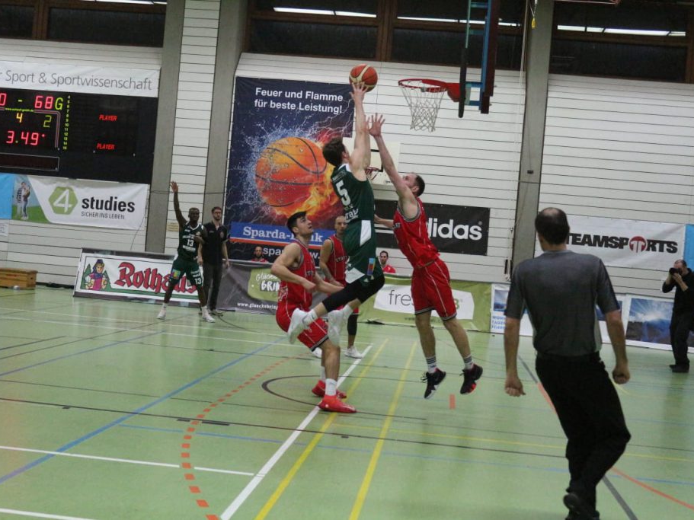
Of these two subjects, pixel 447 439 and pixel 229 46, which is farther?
pixel 229 46

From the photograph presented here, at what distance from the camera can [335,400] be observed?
6.50 m

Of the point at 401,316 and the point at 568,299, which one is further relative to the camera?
the point at 401,316

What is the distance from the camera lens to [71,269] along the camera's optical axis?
19742 millimetres

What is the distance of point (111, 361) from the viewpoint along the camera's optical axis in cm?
839

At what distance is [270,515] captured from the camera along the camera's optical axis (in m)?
3.71

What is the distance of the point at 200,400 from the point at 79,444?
1820 mm

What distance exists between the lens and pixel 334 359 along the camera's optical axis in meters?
6.61

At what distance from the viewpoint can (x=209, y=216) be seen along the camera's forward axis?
19.3m

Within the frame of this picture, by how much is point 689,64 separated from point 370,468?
18.2 metres

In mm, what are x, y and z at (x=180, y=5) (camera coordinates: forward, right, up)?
(19845, -4490, 6878)

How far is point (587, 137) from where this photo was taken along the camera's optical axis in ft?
62.3

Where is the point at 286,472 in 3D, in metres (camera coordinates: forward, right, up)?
(4.51, -0.37, -1.30)

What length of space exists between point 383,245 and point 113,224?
23.8 feet

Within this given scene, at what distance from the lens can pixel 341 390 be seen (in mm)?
7844

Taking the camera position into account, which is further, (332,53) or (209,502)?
(332,53)

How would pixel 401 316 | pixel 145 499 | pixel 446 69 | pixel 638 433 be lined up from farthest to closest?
pixel 446 69, pixel 401 316, pixel 638 433, pixel 145 499

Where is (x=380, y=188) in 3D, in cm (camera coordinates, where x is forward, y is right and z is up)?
(1884, 86, 183)

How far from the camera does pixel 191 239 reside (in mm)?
14007

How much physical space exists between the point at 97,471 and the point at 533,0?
17.6 m

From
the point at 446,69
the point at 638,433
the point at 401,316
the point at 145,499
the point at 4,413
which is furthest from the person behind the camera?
the point at 446,69

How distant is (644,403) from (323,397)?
3.85 metres

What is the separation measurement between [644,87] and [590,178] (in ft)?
9.15
